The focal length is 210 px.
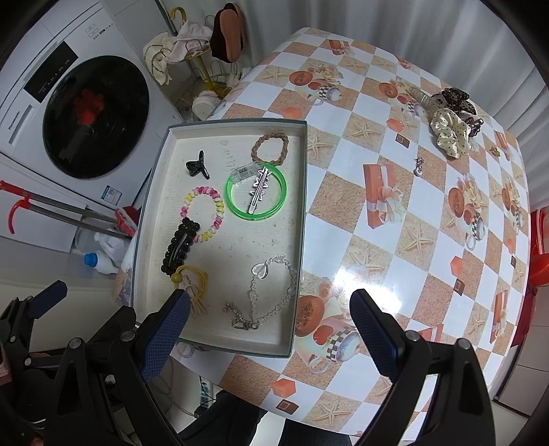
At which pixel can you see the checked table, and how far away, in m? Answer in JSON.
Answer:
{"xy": [411, 240], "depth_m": 0.240}

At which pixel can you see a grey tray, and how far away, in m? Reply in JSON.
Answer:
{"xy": [303, 192], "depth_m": 0.243}

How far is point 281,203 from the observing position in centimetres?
25.3

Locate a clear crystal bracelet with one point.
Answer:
[270,291]

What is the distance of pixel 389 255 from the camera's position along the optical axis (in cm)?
24.0

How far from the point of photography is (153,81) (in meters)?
0.64

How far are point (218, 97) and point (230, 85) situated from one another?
0.272 ft

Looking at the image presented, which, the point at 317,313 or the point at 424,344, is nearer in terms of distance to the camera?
the point at 424,344

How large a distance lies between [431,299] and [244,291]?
25.9 centimetres

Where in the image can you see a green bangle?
(228, 197)

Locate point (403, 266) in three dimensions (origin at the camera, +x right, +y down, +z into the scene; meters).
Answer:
(0.176, 0.042, 0.235)

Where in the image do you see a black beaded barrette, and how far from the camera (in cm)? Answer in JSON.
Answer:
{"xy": [178, 248], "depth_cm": 25.2}

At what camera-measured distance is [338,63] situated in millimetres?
318

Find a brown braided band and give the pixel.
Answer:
(269,144)

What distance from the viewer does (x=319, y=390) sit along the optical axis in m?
0.21

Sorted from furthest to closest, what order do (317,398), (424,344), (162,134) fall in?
1. (162,134)
2. (317,398)
3. (424,344)

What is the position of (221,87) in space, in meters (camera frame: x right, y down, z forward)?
(-0.243, -0.749, 0.871)

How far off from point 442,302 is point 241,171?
0.34 m

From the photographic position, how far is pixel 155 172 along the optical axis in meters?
0.26

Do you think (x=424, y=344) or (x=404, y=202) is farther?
(x=404, y=202)

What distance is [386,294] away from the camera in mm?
231

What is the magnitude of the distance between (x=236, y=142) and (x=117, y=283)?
0.30m

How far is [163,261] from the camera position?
0.25 meters
